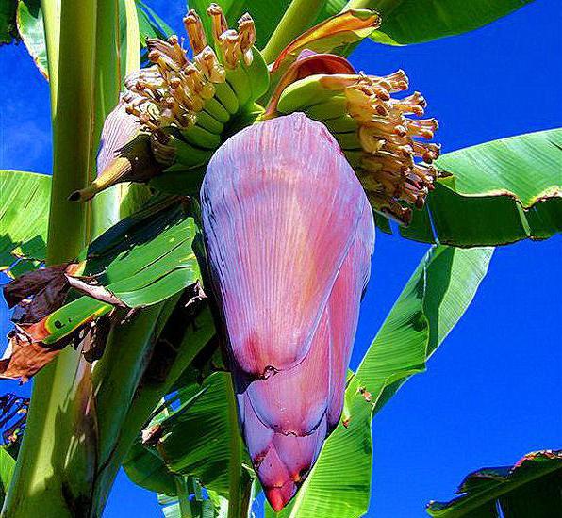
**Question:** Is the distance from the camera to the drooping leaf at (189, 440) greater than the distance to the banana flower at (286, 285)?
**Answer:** yes

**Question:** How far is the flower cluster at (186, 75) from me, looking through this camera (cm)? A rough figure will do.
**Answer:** about 88 cm

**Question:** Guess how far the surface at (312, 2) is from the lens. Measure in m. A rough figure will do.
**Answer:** about 1.09 m

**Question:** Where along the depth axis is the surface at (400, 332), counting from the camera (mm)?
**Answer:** about 1629 mm

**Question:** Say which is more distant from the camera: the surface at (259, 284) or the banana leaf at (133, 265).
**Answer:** the banana leaf at (133, 265)

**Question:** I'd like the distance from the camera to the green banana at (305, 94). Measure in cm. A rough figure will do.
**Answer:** about 91 cm

